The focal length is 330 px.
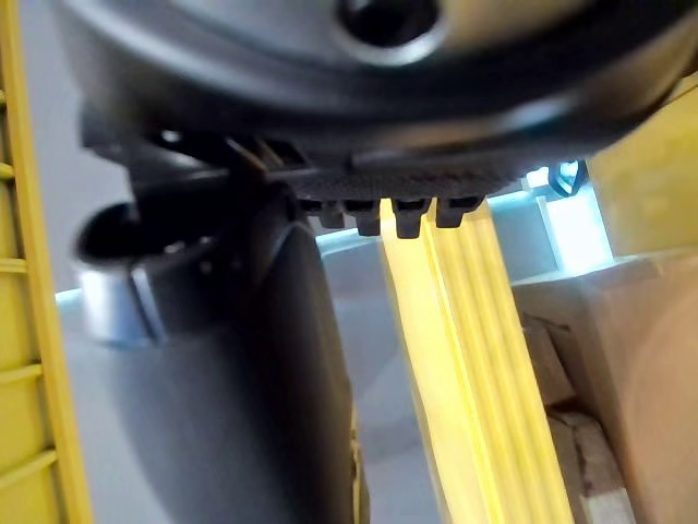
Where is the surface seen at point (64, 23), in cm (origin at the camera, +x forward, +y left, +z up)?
(4.5, 4.2, 3.6)

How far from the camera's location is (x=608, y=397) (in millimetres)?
443

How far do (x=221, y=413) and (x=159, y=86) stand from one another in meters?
0.049

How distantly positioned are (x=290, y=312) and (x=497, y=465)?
24.4 centimetres

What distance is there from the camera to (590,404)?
1.485 feet

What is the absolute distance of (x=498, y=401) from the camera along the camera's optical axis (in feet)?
0.756

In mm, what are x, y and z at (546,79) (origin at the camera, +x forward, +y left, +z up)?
(46, -27, 27)

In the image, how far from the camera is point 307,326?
0.062m

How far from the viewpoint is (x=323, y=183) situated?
6.5 cm

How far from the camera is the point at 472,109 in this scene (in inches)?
1.88

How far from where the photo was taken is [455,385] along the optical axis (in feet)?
0.776

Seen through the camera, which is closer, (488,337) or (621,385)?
(488,337)

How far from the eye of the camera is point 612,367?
0.444 m

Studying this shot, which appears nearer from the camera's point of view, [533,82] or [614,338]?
[533,82]

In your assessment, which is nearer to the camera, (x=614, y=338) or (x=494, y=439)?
(x=494, y=439)

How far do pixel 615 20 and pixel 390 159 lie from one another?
0.112ft

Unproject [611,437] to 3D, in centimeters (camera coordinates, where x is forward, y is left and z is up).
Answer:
(44.6, -34.7, -22.9)

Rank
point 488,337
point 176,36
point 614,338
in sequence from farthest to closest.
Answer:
point 614,338 → point 488,337 → point 176,36

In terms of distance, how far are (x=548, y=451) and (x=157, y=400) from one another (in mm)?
275

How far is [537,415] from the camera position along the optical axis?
0.234 m

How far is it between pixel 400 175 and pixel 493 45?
23 millimetres

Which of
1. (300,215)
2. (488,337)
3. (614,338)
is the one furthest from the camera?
(614,338)

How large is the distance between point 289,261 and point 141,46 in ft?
0.120
